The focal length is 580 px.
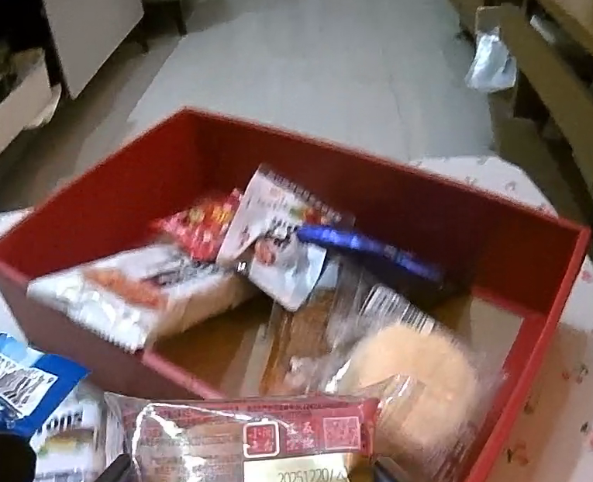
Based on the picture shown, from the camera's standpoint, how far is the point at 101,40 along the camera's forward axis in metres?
1.262

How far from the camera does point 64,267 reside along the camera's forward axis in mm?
348

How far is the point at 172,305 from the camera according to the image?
0.265m

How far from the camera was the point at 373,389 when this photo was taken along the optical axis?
229 millimetres

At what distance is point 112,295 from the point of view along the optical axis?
0.254m

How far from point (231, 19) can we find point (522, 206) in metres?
1.709

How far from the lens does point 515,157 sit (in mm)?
771

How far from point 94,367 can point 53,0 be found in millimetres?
976

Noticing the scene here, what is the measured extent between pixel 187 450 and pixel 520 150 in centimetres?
77.2

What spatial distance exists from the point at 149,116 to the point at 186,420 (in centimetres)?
120.3

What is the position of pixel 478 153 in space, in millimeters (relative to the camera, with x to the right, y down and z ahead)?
(337, -169, 1031)

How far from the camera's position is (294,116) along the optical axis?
119.0cm

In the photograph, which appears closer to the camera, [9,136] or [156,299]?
[156,299]

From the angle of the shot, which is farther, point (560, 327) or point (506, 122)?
point (506, 122)

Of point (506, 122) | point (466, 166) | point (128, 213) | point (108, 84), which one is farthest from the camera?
point (108, 84)

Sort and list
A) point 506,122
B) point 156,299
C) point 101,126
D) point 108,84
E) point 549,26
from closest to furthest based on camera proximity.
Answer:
point 156,299 < point 549,26 < point 506,122 < point 101,126 < point 108,84

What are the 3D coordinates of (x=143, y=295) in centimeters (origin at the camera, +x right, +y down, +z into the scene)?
(-7.1, 2.4, 26.3)

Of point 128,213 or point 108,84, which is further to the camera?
point 108,84

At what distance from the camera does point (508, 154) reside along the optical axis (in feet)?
2.551

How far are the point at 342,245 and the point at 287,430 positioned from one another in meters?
0.166

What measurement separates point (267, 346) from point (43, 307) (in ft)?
0.411

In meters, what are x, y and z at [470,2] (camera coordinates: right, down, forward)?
(0.416, -0.578, 1.256)

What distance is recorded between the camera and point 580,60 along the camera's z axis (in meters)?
0.552
